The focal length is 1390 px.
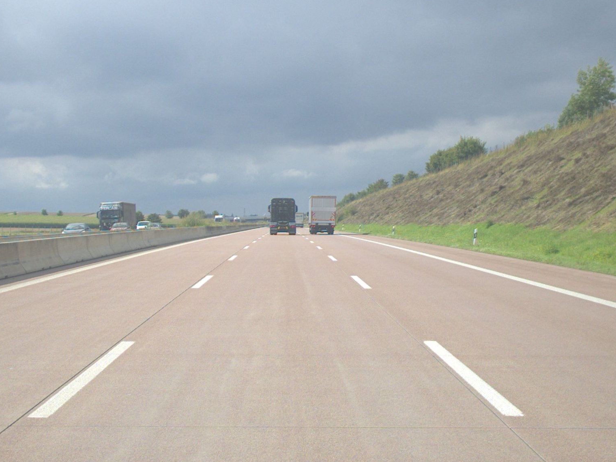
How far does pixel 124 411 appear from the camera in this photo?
10712 millimetres

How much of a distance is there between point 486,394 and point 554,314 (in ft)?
32.1

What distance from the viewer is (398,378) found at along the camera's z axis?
1300 centimetres

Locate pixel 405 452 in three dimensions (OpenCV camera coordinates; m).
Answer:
(0.63, 1.42, 8.96)

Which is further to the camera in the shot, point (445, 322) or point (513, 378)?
point (445, 322)

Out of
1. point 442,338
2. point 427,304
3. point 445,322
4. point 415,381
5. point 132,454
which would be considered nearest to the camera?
point 132,454

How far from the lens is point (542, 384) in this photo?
41.8 feet

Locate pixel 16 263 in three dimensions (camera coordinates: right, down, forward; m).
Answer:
(-6.80, 0.75, 32.36)

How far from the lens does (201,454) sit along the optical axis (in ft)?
29.1

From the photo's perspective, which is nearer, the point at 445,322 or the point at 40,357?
the point at 40,357

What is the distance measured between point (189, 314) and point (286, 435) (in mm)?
11120

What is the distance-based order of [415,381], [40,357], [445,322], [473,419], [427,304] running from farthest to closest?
1. [427,304]
2. [445,322]
3. [40,357]
4. [415,381]
5. [473,419]

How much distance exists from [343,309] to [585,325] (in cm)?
433

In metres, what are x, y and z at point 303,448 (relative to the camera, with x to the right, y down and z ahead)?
(-0.03, 1.41, 9.12)

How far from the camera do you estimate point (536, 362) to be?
14504 mm

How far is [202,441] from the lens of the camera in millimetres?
9310

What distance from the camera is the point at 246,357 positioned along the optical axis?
14579 millimetres

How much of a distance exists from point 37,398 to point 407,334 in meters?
7.19

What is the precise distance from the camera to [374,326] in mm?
18694

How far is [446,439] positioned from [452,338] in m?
7.46

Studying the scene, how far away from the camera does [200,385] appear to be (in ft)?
40.4

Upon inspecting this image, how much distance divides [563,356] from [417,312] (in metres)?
6.51

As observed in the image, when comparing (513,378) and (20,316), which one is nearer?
(513,378)
